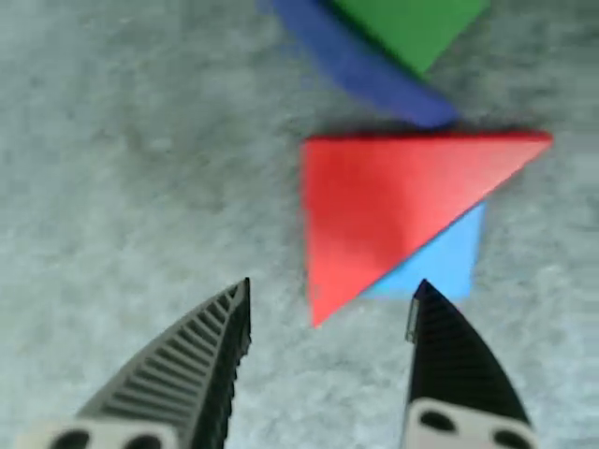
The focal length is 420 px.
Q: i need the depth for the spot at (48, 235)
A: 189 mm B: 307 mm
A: A
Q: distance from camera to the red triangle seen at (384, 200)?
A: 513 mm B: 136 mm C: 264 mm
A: B
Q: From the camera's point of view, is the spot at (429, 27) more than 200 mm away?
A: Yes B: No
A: B
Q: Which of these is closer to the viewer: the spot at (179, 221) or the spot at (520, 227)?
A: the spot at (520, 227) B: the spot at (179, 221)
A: A
